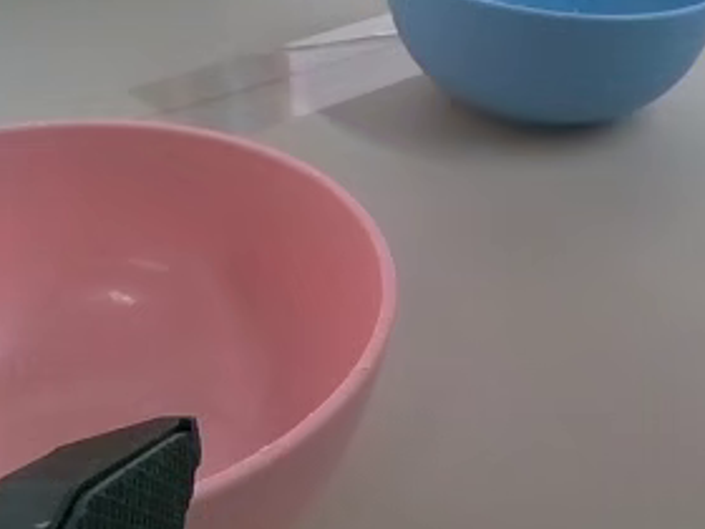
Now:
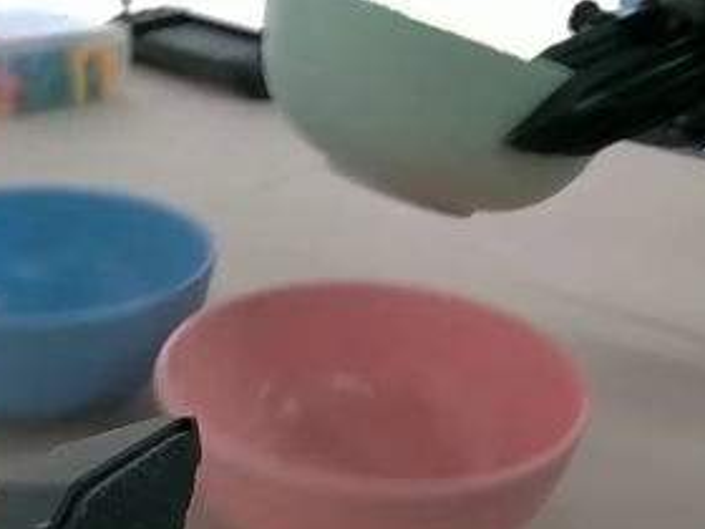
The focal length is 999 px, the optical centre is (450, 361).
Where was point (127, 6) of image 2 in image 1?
out of view
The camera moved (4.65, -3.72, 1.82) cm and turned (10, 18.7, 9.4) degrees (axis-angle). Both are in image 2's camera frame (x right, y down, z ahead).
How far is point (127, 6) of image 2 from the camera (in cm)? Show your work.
In image 1: out of view, so can't triangulate
Depth by eye ≈ 85.2 cm
